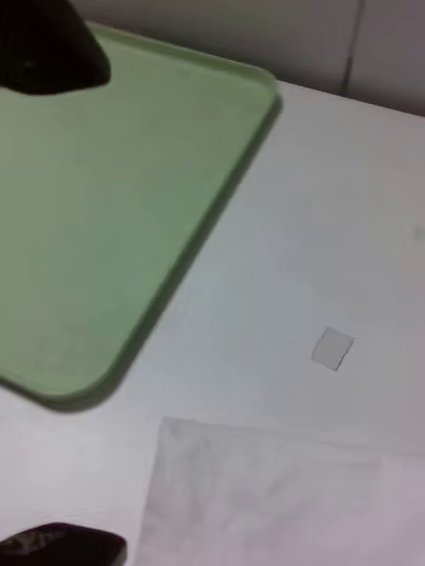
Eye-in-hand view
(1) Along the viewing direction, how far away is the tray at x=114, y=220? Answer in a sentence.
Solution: The tray at x=114, y=220 has a depth from the camera of 0.433 meters.
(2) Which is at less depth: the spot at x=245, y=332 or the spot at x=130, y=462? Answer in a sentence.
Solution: In the depth comparison of the spot at x=245, y=332 and the spot at x=130, y=462, the closer one is the spot at x=130, y=462.
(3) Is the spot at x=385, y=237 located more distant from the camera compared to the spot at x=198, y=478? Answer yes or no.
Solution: Yes
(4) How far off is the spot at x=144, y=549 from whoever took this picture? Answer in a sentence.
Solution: The range from the camera to the spot at x=144, y=549 is 0.295 meters.
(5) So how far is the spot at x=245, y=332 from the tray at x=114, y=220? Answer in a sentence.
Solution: Going straight from the spot at x=245, y=332 to the tray at x=114, y=220 covers 0.146 meters.
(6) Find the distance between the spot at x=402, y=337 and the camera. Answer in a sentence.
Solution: The range from the camera to the spot at x=402, y=337 is 0.368 meters.
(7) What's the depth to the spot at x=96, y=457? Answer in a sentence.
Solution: From the lens, the spot at x=96, y=457 is about 0.324 meters away.
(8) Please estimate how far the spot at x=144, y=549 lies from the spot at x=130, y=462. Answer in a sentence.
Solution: From the spot at x=144, y=549 to the spot at x=130, y=462 it is 0.048 meters.
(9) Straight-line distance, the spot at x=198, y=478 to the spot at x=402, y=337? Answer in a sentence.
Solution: As the crow flies, the spot at x=198, y=478 to the spot at x=402, y=337 is 0.166 meters.
